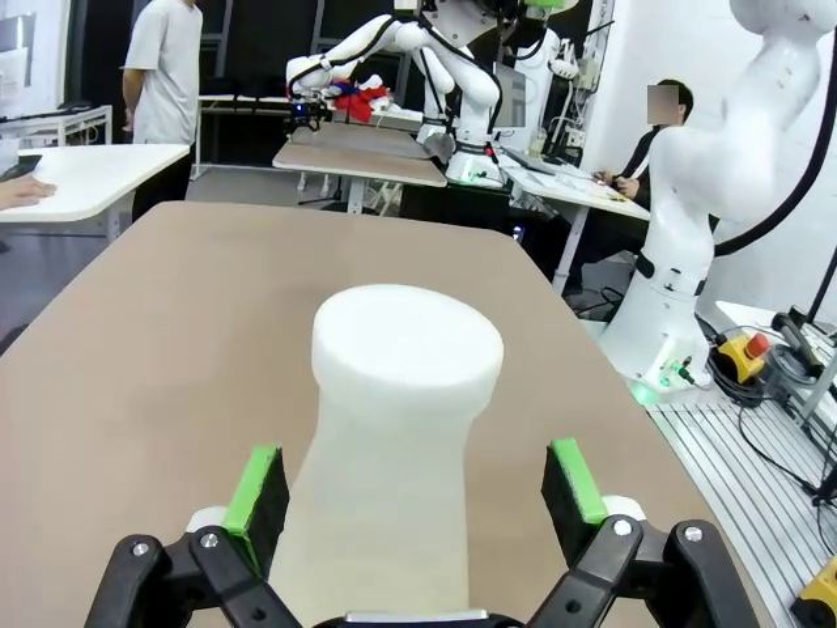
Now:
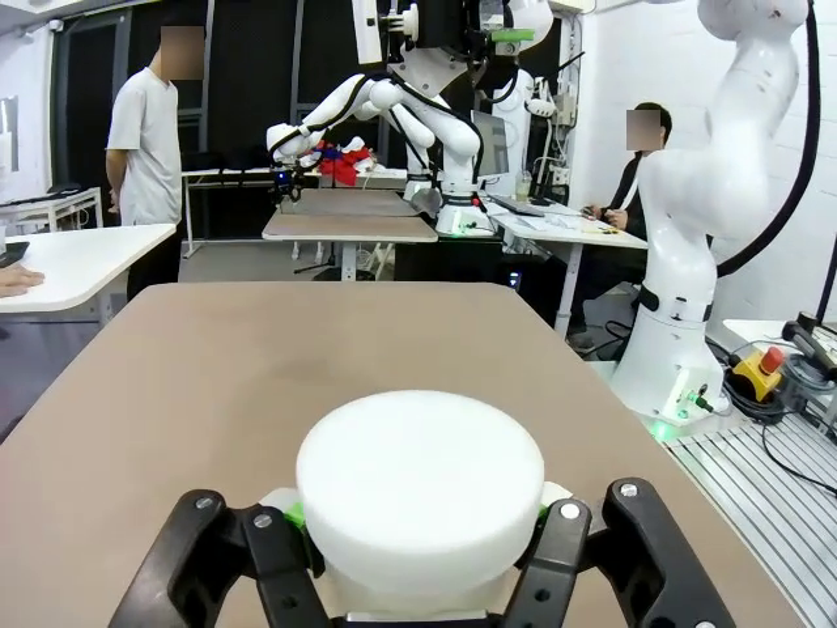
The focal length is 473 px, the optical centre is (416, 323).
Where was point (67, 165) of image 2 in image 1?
[80, 82]
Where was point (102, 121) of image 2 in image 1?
[121, 40]
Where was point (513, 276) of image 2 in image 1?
[516, 231]
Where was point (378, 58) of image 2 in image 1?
[413, 6]
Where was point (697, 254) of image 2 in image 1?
[697, 231]
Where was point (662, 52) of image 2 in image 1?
[692, 33]
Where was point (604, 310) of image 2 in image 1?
[602, 276]
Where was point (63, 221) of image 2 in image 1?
[72, 137]
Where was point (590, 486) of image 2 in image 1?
[568, 428]
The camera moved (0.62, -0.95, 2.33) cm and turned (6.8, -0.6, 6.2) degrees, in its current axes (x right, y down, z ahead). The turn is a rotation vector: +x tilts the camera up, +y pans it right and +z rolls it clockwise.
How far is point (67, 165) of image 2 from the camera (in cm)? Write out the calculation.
Same point in image 1: (80, 82)
Lens distortion: too large to triangulate
Depth by eye ≈ 395.0 cm
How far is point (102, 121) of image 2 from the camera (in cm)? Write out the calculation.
Same point in image 1: (121, 40)
Lens distortion: too large to triangulate
Depth by eye ≈ 385.4 cm
